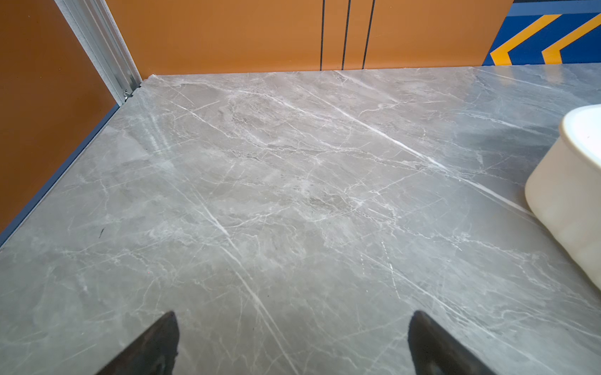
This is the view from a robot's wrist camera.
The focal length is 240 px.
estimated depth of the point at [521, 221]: 20 cm
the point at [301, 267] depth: 18 cm
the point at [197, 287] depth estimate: 17 cm
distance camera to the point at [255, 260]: 18 cm
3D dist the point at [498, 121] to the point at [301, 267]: 29 cm
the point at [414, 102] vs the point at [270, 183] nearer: the point at [270, 183]
